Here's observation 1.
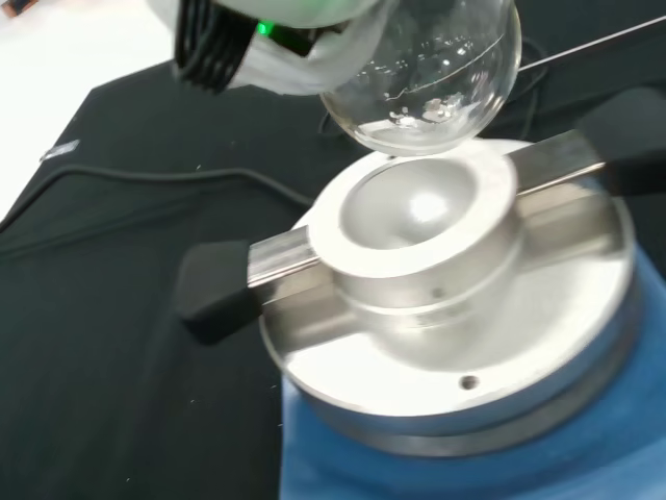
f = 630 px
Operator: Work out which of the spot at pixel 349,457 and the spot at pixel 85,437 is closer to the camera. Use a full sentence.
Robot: Of the spot at pixel 349,457 and the spot at pixel 85,437, the camera is closer to the spot at pixel 349,457.
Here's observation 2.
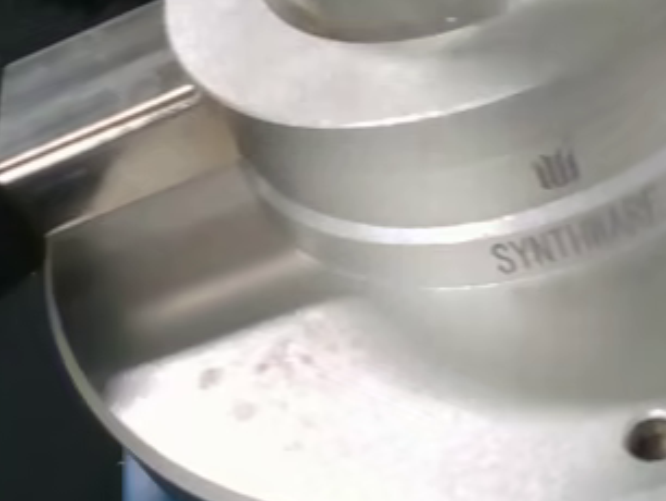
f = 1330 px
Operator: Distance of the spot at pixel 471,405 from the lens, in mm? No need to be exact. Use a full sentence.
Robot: The distance between the lens and the spot at pixel 471,405 is 150 mm.
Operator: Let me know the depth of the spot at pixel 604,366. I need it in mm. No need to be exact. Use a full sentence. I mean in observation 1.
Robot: The estimated depth of the spot at pixel 604,366 from the camera is 210 mm.
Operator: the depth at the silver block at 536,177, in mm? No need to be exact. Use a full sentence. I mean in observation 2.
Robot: The camera's distance to the silver block at 536,177 comes out to 147 mm.
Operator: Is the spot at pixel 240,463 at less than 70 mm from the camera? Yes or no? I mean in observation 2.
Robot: No.
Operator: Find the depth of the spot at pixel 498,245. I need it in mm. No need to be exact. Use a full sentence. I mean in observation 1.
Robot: As far as I can tell, the spot at pixel 498,245 is 213 mm from the camera.
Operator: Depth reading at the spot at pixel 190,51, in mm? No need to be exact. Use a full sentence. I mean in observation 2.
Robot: From the lens, the spot at pixel 190,51 is about 162 mm away.
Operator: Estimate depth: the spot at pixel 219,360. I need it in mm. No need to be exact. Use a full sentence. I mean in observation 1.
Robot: The range from the camera to the spot at pixel 219,360 is 376 mm.
